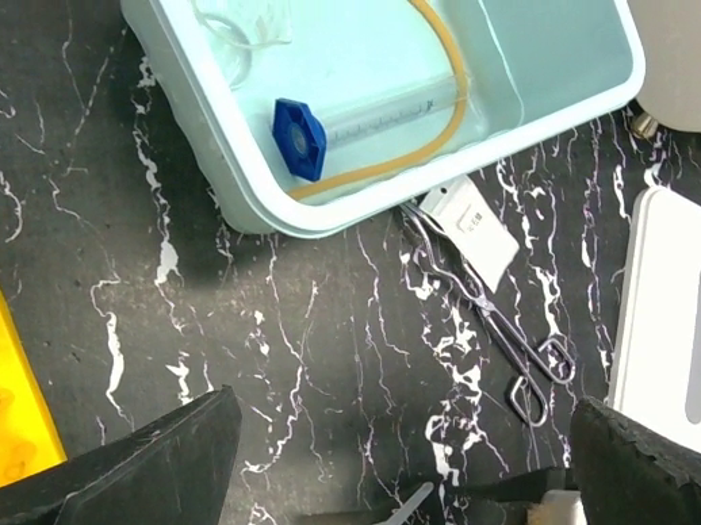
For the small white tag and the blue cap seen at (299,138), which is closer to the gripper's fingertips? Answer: The blue cap
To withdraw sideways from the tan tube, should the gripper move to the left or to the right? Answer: Left
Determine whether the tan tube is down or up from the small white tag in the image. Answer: Up
